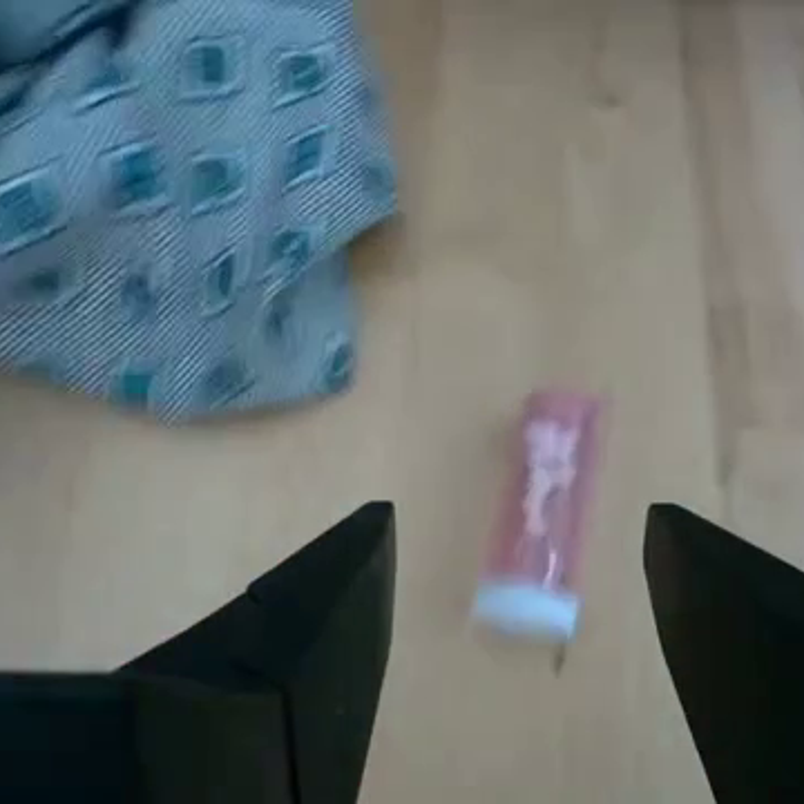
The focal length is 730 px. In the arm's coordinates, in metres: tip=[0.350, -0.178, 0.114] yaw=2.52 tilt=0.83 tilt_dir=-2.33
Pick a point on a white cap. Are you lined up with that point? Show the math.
White cap: pixel (525, 608)
Going straight down, the gripper lands at: (431, 645)
Gap right in the picture ~ 0.021 m
Gap up in the picture ~ 0.005 m
Picture right, in the arm's axes = (cos(yaw), sin(yaw)) = (cos(2.52), sin(2.52)) = (-0.813, 0.582)
Picture up, in the arm's axes = (-sin(yaw), cos(yaw)) = (-0.582, -0.813)
Move = gap right * picture right + gap up * picture up = 0.021 * (-0.813, 0.582) + 0.005 * (-0.582, -0.813) = (-0.020, 0.008) m
Target = tip + move = (0.350, -0.178) + (-0.020, 0.008) = (0.330, -0.170) m
Distance to move = sqrt((-0.020)**2 + 0.008**2) = 0.022 m
Lined up (within 0.02 m)? 0.022 >= 0.02, so no
